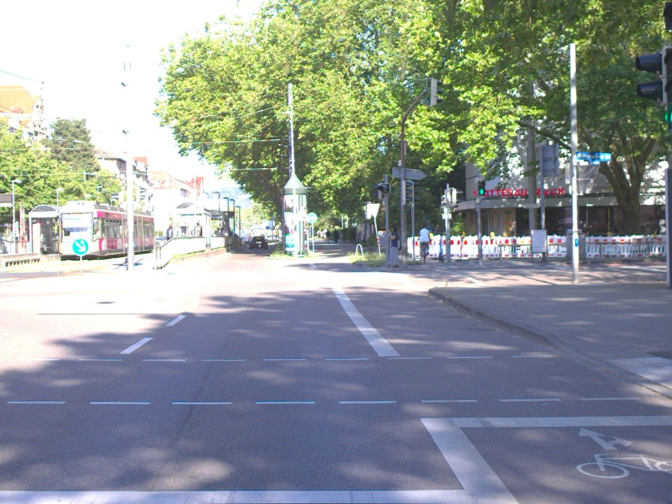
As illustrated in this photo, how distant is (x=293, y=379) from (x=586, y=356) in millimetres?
3978

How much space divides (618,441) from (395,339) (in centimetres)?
996

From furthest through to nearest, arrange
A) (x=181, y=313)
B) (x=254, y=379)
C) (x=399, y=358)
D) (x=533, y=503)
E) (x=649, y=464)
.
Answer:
(x=181, y=313) > (x=399, y=358) > (x=254, y=379) > (x=649, y=464) > (x=533, y=503)

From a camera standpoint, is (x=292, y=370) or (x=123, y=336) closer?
(x=292, y=370)

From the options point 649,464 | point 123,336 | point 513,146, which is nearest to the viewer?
point 649,464

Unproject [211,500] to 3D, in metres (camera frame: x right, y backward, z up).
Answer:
(-0.71, -8.24, -1.41)

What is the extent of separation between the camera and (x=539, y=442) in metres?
10.3

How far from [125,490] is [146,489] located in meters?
0.13

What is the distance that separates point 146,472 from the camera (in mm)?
9129

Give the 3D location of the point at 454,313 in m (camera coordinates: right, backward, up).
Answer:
(2.23, -27.24, -1.15)

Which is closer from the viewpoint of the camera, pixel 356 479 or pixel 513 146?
pixel 356 479

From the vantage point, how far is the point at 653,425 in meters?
11.2

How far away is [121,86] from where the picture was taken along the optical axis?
5461cm

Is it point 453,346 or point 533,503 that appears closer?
point 533,503

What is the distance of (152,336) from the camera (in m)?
20.7

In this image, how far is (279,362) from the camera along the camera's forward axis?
16502 millimetres

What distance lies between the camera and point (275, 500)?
26.8 feet

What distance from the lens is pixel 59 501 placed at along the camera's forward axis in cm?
808

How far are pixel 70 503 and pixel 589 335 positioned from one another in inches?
460

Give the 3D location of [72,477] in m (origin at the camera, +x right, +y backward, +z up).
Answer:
(-1.65, -9.01, -1.41)

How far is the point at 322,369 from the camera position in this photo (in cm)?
1551

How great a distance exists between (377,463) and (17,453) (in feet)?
8.00

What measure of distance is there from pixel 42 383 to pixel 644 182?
6319 cm
